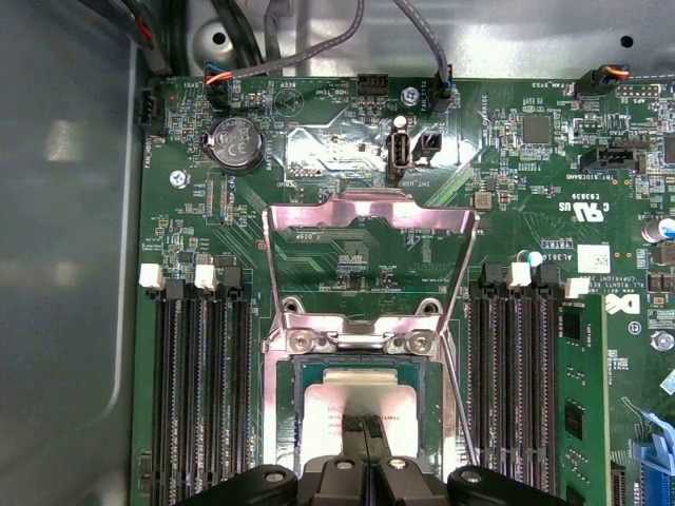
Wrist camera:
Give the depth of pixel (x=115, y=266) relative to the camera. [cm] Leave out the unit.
15.9

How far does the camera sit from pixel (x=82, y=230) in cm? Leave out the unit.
13.9

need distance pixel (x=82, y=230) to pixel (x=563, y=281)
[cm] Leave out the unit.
18.0

